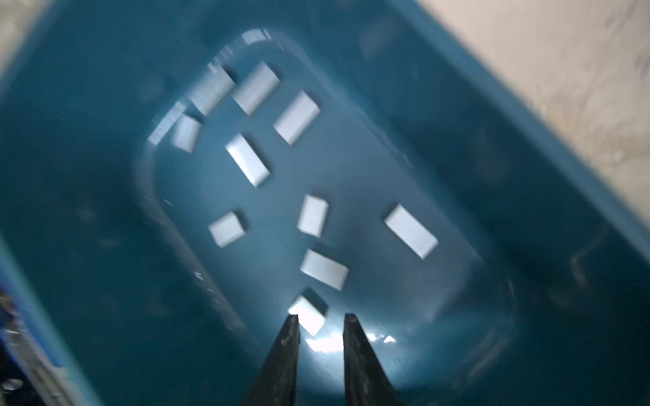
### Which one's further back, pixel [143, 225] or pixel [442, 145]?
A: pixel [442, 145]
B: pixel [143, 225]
B

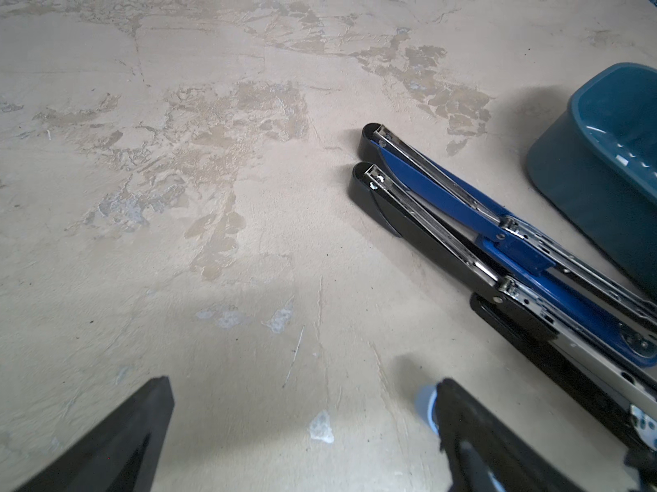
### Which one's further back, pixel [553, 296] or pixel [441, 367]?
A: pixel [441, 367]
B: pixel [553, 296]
B

